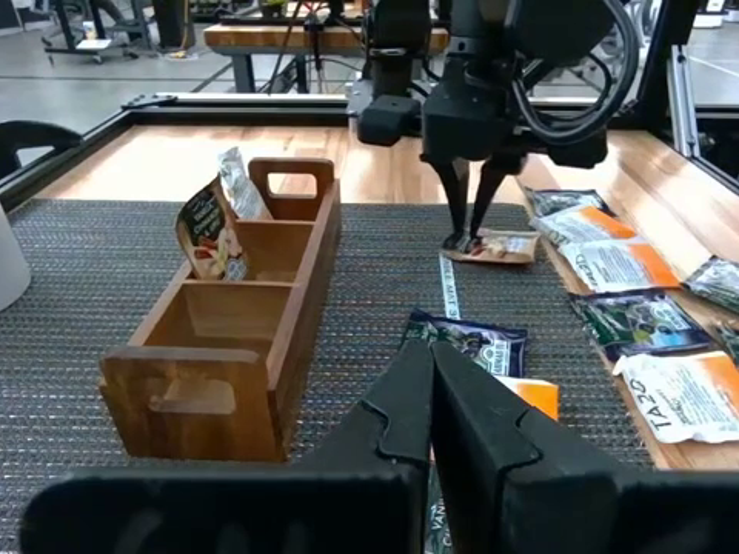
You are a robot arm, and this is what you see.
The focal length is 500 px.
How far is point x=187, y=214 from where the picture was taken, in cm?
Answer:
29.8 cm.
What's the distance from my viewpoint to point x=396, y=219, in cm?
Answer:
46.3 cm.
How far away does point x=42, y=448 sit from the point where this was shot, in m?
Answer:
0.254 m.
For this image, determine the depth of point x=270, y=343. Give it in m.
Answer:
0.310 m.
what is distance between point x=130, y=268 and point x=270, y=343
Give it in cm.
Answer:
15.9 cm.
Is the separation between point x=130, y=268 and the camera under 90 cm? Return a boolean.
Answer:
True
